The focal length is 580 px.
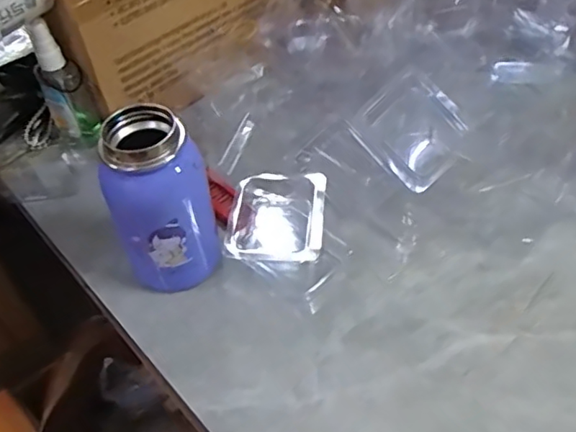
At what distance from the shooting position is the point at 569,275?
0.458m

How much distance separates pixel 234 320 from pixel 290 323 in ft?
0.146

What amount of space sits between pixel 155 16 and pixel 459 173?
0.325 meters

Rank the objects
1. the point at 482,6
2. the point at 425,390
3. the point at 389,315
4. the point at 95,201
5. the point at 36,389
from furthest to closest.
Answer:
the point at 36,389 > the point at 482,6 > the point at 95,201 > the point at 389,315 > the point at 425,390

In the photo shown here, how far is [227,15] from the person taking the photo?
2.034ft

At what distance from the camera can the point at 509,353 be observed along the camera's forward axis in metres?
0.418

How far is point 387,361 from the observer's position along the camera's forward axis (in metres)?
0.417

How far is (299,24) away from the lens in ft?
2.017

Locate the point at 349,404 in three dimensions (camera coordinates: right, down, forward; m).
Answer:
(0.042, 0.130, 0.397)

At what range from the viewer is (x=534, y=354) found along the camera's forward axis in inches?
16.36

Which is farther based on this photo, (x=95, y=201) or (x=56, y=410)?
(x=56, y=410)

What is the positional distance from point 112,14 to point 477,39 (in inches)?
14.64

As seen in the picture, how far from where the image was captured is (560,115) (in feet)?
1.806

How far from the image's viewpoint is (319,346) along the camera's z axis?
428 mm

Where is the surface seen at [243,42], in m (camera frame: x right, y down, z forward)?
(-0.047, -0.185, 0.613)

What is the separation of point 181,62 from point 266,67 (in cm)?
9.0

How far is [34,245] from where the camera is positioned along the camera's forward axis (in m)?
1.049

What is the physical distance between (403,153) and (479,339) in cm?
18.5

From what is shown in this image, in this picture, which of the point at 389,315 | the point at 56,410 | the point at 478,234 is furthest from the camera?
the point at 56,410

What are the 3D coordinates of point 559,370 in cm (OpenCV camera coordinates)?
(19.0, 10.8, 40.6)

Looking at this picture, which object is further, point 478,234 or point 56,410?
point 56,410

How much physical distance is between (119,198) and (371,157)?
24.1cm

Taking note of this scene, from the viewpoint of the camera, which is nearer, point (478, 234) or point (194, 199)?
point (194, 199)
